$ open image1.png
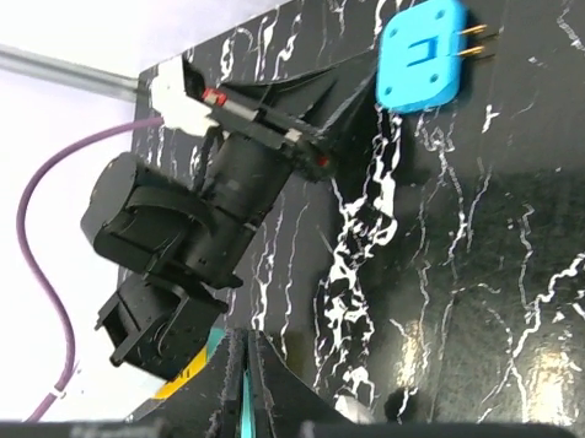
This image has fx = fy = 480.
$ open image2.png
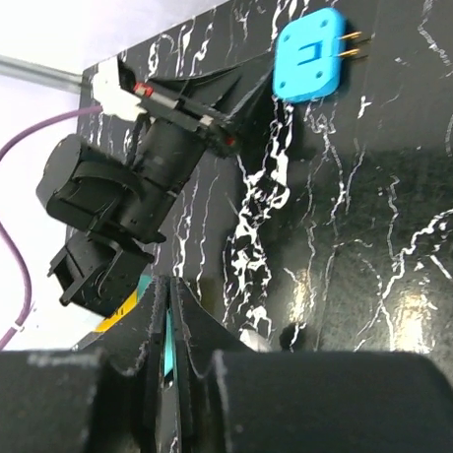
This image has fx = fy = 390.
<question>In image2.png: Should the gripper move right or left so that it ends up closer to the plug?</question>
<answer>right</answer>
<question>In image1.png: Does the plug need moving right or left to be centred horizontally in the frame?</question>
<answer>left</answer>
